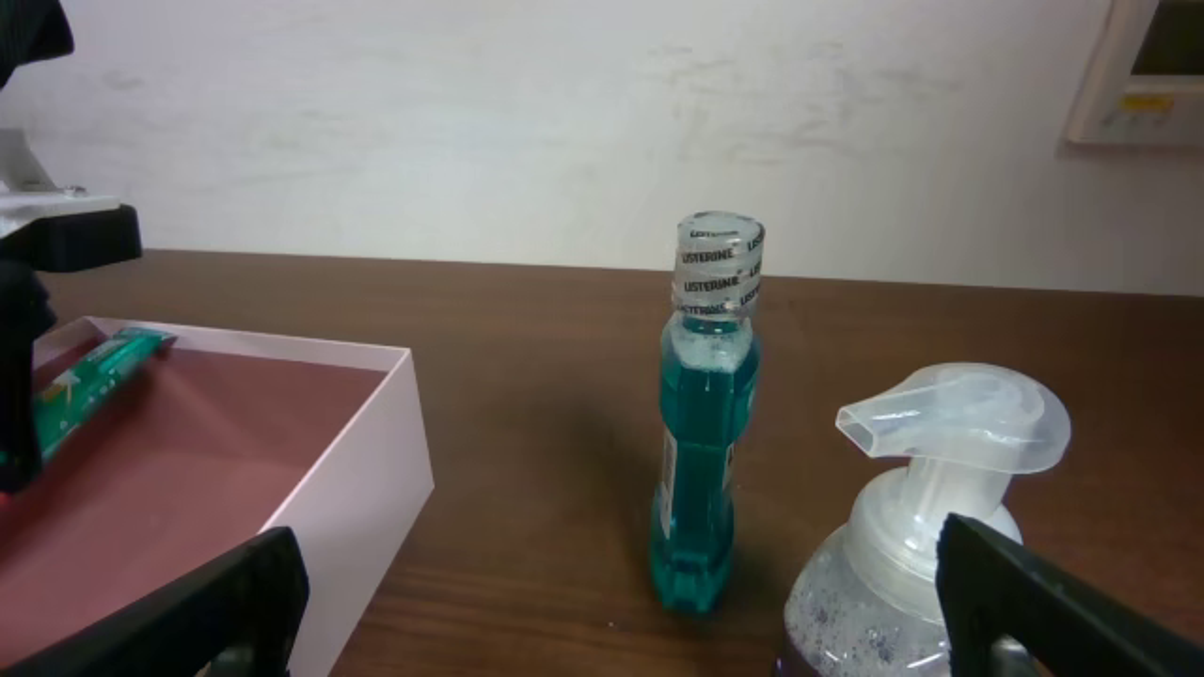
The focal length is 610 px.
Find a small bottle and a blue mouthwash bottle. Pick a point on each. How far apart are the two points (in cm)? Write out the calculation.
Small bottle: pixel (967, 416), depth ~ 13.9 cm
Blue mouthwash bottle: pixel (708, 339), depth ~ 21.7 cm
Gap across the image ~ 4.9 cm
Depth gap = 21.7 - 13.9 = 7.8 cm
Distance = sqrt(gap across the image**2 + depth gap**2) = sqrt(4.9**2 + 7.8**2) = 9.2 cm
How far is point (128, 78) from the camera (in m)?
0.58
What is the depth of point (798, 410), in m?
0.42
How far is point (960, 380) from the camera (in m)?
0.15
